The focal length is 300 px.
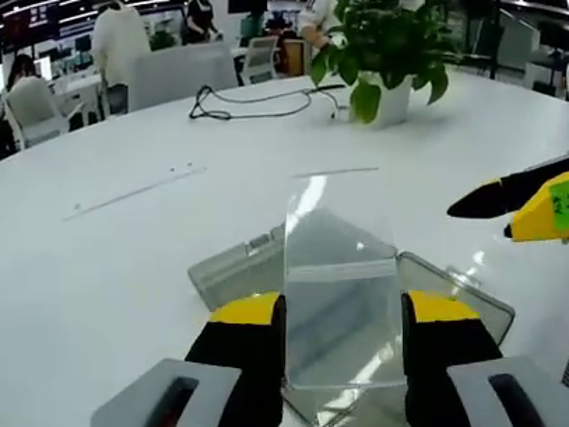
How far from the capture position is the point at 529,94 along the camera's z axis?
1.01 meters

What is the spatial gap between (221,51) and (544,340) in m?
1.28

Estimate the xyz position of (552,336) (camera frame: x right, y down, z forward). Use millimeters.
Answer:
(233, 131, 170)

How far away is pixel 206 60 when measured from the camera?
1.04 m

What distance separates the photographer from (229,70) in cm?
109.2

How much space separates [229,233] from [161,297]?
0.12 metres

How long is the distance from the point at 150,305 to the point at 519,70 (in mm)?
5828

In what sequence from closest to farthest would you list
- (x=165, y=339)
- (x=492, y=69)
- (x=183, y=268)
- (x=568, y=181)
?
(x=568, y=181)
(x=165, y=339)
(x=183, y=268)
(x=492, y=69)

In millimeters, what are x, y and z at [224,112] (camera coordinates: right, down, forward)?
(-174, -271, 775)

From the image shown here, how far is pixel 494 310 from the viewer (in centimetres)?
17.6

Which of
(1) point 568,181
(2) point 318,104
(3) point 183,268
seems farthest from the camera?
(2) point 318,104

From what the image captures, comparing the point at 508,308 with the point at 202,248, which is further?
the point at 202,248

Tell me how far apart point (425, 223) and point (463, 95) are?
880 millimetres

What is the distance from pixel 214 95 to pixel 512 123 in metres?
0.98

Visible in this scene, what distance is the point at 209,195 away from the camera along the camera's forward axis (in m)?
0.43

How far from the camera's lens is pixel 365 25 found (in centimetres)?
52.6

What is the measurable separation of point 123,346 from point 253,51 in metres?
2.82

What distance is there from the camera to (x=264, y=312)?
0.10m

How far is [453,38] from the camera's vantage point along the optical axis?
0.48m

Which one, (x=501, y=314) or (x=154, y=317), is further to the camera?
(x=154, y=317)

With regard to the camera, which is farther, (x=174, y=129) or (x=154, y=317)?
(x=174, y=129)

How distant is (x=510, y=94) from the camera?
98.5 cm

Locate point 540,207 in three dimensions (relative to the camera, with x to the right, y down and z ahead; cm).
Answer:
(10.7, 0.3, 9.1)
